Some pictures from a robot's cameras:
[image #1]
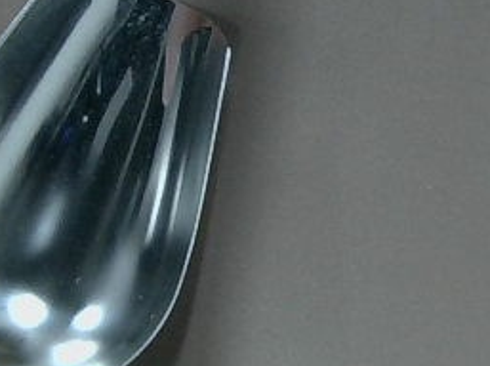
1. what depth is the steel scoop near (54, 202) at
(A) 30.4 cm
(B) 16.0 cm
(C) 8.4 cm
A
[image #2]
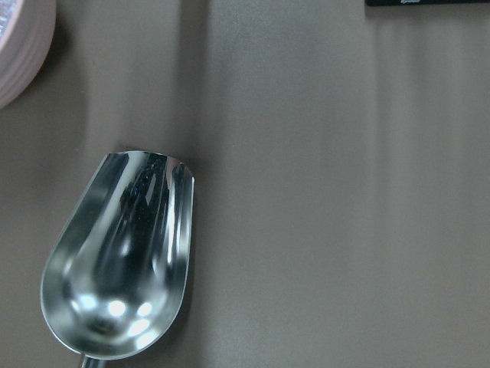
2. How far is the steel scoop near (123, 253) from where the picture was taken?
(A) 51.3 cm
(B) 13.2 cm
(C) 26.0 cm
C
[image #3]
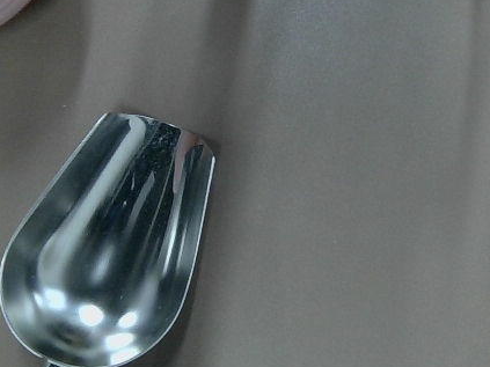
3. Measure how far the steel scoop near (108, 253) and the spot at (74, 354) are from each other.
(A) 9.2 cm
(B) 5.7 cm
B
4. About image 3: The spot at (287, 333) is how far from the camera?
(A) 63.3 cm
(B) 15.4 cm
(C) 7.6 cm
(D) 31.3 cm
D
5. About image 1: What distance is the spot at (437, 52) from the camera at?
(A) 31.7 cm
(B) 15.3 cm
A
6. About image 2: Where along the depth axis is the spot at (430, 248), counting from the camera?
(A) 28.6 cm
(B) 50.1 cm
A
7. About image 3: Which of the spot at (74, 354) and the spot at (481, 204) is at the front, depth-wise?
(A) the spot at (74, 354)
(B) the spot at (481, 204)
A
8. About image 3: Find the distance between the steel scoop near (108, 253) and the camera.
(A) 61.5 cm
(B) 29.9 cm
B
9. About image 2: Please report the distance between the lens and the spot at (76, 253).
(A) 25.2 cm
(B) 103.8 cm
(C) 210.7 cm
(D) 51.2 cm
A
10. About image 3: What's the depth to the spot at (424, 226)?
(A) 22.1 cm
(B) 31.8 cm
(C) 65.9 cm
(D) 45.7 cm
B
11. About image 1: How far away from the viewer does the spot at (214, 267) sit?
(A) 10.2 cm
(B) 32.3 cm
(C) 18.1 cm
B
